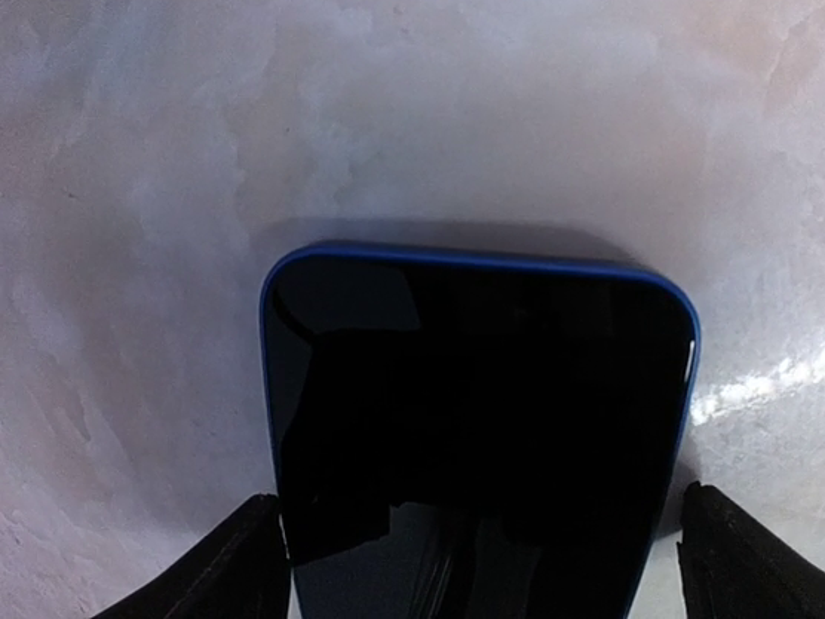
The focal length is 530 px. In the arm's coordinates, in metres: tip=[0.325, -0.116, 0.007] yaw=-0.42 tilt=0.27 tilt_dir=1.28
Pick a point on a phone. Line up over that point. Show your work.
Phone: at (480, 410)
Going straight down, the gripper lands at: (482, 523)
Error right in the picture ≈ 0.001 m
Error up in the picture ≈ 0.028 m
Picture right, in the arm's axes = (cos(yaw), sin(yaw)) = (cos(-0.42), sin(-0.42)) = (0.913, -0.408)
Picture up, in the arm's axes = (-sin(yaw), cos(yaw)) = (0.408, 0.913)
Move = error right · picture right + error up · picture up = 0.001 · (0.913, -0.408) + 0.028 · (0.408, 0.913) = (0.012, 0.025) m
Goal = tip + move = (0.325, -0.116) + (0.012, 0.025) = (0.337, -0.091) m
Length of the move = √(0.012² + 0.025²) = 0.028 m
Lined up before the move (within 0.02 m)? 0.028 ≥ 0.02, so no
